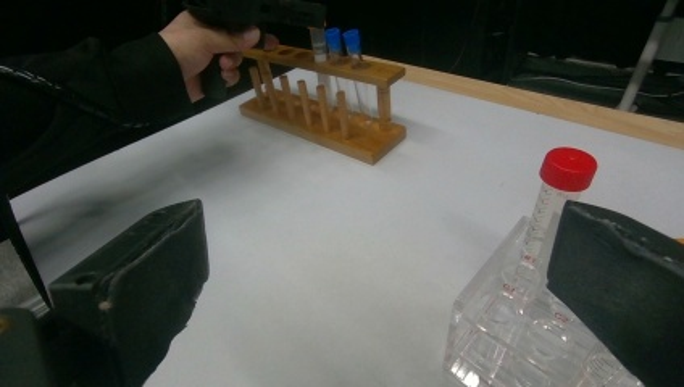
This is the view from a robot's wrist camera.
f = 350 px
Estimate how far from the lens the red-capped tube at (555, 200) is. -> About 16.4 centimetres.
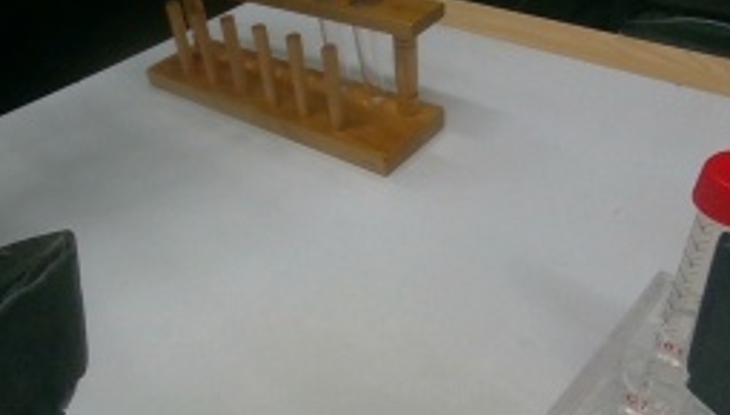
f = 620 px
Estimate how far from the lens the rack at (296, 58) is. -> About 38.9 centimetres.
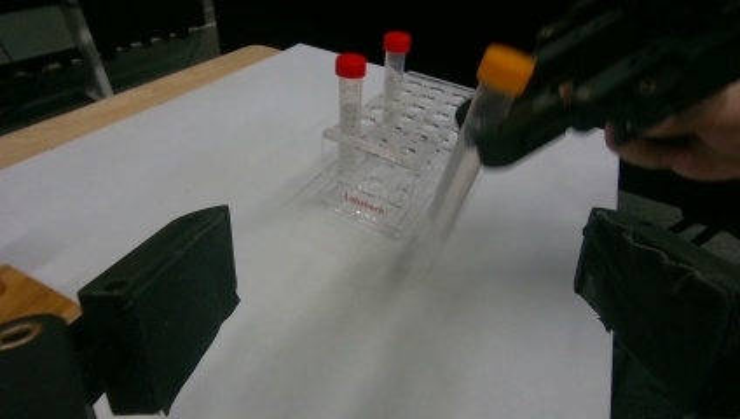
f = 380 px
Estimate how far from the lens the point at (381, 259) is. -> About 29.3 centimetres.
